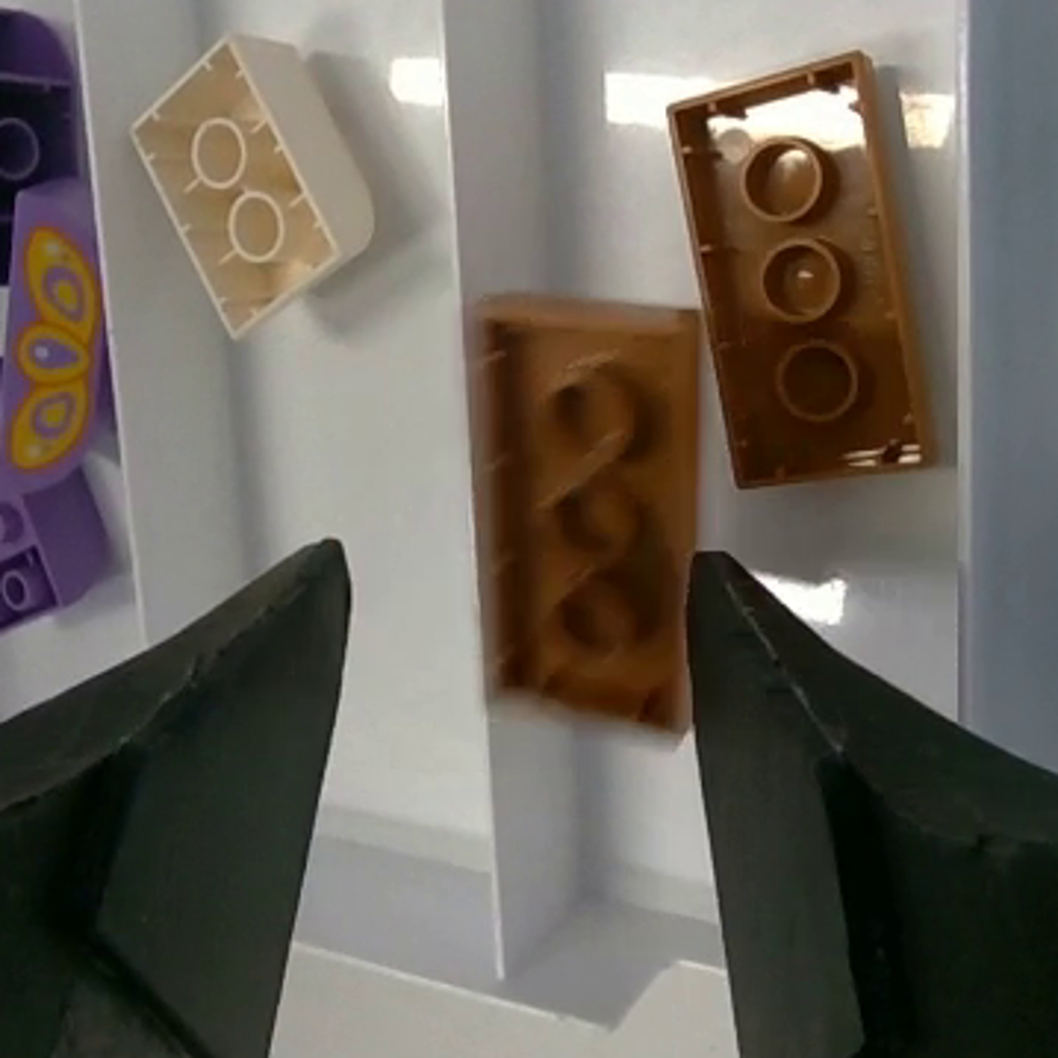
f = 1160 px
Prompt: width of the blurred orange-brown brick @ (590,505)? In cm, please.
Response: 3.5

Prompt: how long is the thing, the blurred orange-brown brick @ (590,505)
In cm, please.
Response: 6.5

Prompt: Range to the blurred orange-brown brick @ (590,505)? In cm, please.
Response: 17.8

